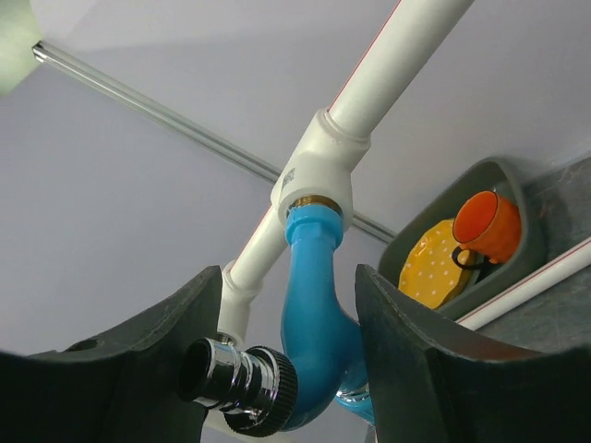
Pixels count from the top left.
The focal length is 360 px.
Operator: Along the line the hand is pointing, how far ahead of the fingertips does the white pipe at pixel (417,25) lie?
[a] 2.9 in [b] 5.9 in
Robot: [a]
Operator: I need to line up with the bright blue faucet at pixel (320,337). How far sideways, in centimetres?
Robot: 1.1 cm to the right
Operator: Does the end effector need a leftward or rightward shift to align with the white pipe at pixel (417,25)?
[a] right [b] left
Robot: [a]
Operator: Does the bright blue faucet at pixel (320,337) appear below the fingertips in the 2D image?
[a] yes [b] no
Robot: [a]
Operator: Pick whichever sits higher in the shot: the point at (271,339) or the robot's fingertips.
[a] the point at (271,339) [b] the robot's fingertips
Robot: [b]
